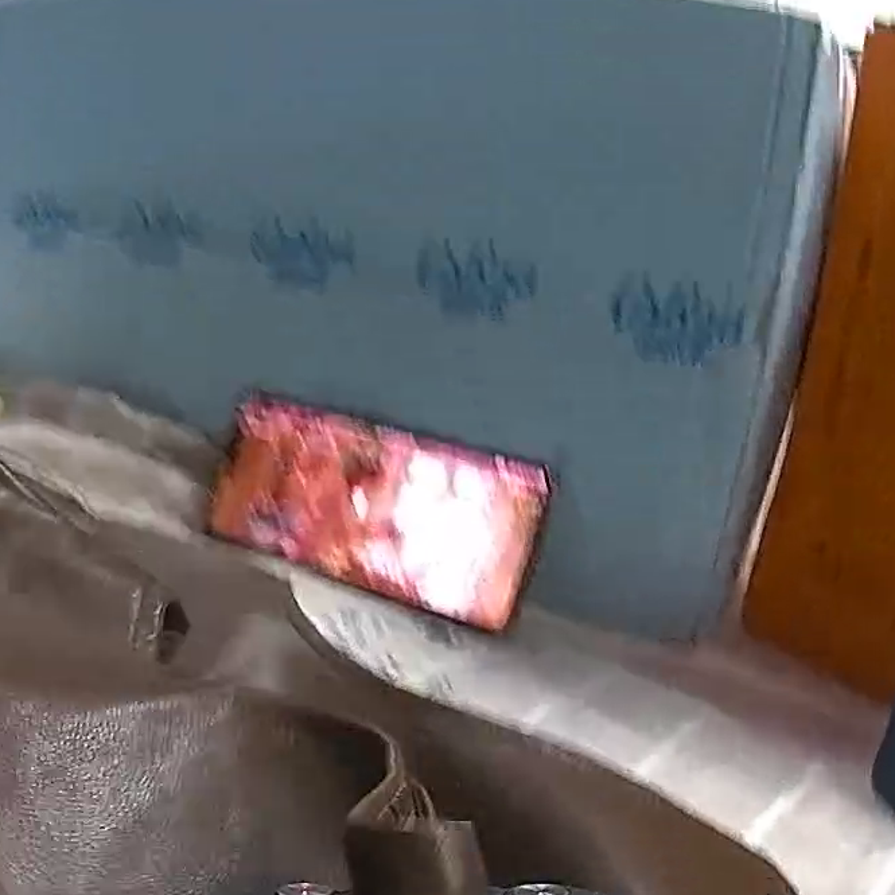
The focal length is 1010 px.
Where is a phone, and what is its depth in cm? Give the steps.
Location: (403, 516)
Endpoints: (356, 586), (401, 429)
Apparent span = √((401 - 356)² + (586 - 429)²) = 163 px
True span ≈ 7.0 cm
Depth = focal length · true span / apparent span = 1010 · 7.0 / 163 = 43.4 cm
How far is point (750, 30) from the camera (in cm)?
30.8
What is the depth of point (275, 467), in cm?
44.8
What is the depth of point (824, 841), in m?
0.305
